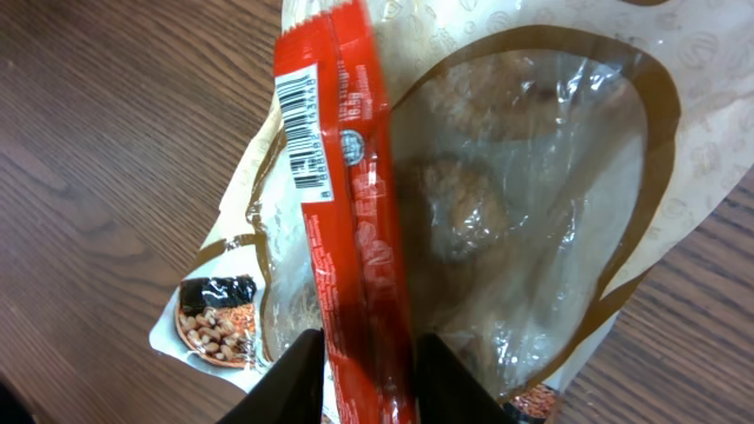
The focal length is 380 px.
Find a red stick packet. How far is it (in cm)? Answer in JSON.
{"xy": [328, 74], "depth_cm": 7.3}
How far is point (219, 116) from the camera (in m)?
0.16
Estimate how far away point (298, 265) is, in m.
0.13
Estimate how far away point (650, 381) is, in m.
0.11
